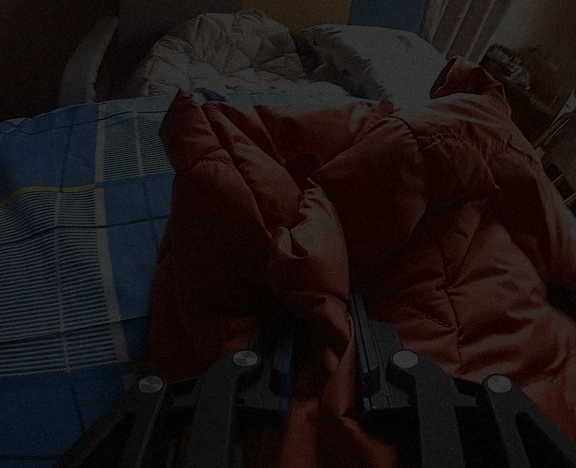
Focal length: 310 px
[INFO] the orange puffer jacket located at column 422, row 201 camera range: 10.9 centimetres
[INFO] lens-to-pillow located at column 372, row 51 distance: 66.4 centimetres
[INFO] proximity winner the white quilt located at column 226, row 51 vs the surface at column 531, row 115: The white quilt located at column 226, row 51
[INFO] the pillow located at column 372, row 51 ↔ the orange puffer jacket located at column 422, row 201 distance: 73.2 centimetres
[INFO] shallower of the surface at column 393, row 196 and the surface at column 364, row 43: The surface at column 393, row 196
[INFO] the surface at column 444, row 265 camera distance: 11.0 centimetres
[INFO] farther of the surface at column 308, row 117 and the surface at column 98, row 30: The surface at column 98, row 30
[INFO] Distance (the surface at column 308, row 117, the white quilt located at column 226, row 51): 66.4 centimetres
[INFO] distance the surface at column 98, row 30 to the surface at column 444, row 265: 84.7 centimetres
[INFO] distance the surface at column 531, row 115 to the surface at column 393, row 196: 192.3 centimetres
